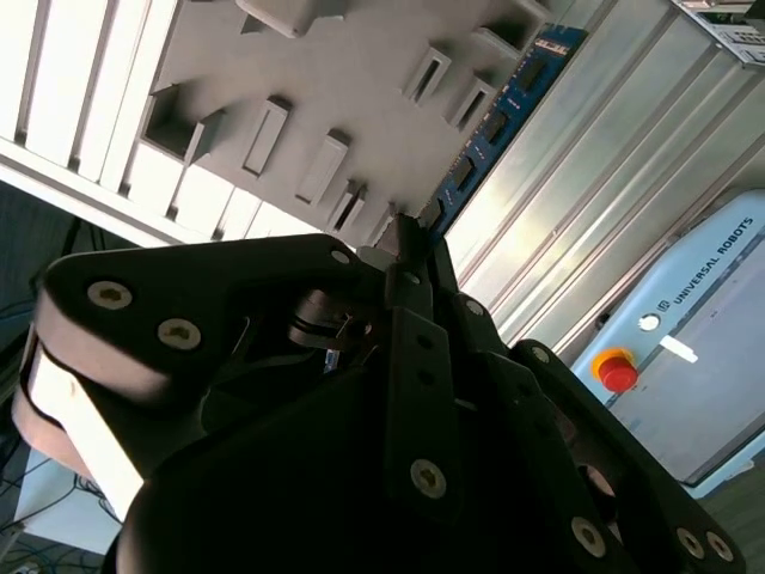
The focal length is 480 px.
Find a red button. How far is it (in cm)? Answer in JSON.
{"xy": [617, 373], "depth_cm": 38.5}
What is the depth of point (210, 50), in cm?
31.3
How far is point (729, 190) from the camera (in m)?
0.359
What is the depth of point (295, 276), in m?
0.103
